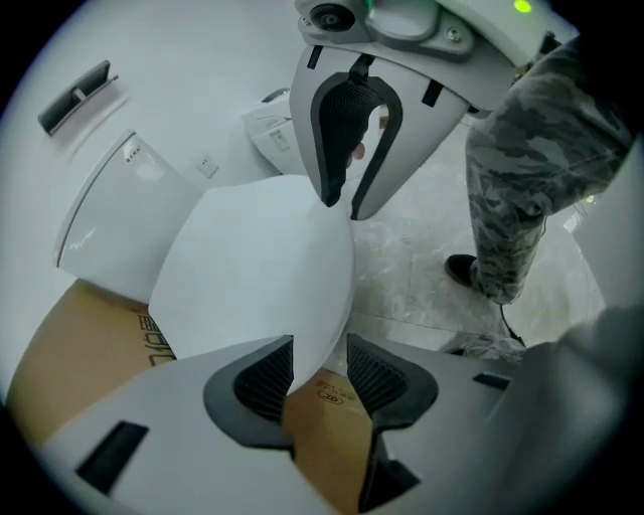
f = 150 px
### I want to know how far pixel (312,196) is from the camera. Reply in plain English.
The distance between the lens and pixel (312,196) is 19.5 cm.

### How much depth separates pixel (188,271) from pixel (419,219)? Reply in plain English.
In this image, pixel (419,219) is behind pixel (188,271) by roughly 32.6 cm.

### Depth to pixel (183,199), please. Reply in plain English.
The depth of pixel (183,199) is 30.2 cm.

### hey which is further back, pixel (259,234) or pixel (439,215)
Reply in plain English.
Out of pixel (259,234) and pixel (439,215), the one further from the camera is pixel (439,215).

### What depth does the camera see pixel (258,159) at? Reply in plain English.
From where the picture was taken, pixel (258,159) is about 76.4 cm away.

